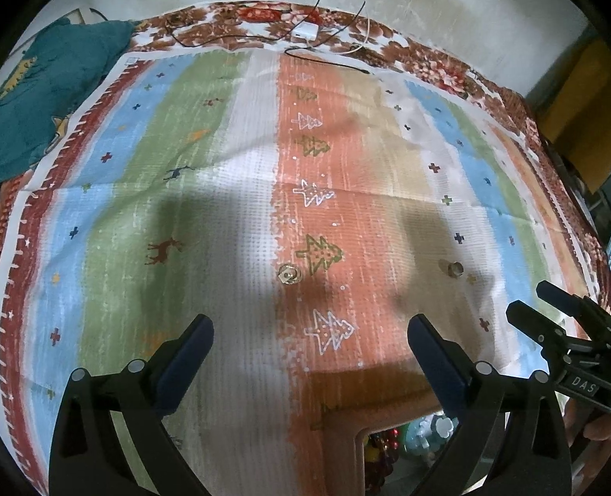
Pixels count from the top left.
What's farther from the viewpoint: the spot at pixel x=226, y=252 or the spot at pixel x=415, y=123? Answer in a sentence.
The spot at pixel x=415, y=123 lies farther out.

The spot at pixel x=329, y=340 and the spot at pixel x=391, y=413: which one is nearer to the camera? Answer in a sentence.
That would be the spot at pixel x=391, y=413.

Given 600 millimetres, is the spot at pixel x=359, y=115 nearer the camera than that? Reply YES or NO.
YES

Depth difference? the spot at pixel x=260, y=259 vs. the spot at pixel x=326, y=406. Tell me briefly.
45 millimetres, approximately.

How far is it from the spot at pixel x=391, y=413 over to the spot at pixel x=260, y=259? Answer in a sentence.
That's roughly 159 millimetres.

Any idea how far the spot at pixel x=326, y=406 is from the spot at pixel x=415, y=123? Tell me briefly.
About 459 millimetres.

